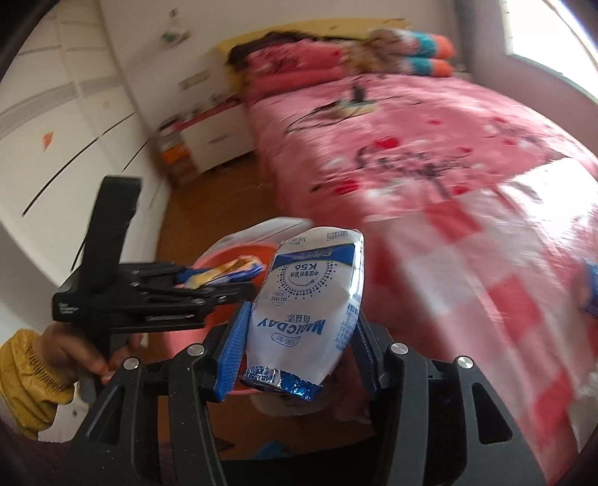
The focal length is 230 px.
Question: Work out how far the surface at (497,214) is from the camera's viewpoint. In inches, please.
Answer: roughly 7.4 inches

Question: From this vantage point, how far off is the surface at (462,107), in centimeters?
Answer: roughly 65.9 centimeters

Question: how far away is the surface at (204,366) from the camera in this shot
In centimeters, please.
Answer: roughly 7.0 centimeters

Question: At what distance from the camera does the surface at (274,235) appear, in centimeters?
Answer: roughly 40.6 centimeters

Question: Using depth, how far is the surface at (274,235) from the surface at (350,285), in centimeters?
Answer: roughly 31.6 centimeters

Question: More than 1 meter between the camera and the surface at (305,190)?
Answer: no

